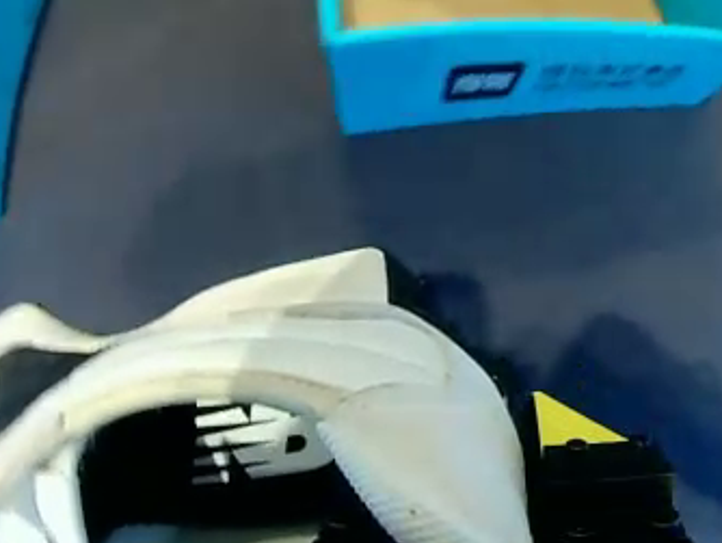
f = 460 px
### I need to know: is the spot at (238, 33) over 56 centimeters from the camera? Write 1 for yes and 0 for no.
0

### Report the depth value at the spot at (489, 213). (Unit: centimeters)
Roughly 36.1 centimeters.

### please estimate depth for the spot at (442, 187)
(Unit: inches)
Roughly 14.4 inches.

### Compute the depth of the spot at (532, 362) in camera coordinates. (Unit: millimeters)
Roughly 345 millimeters.

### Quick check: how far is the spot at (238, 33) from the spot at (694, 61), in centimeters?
Roughly 41.7 centimeters.

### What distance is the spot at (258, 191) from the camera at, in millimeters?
Roughly 373 millimeters.

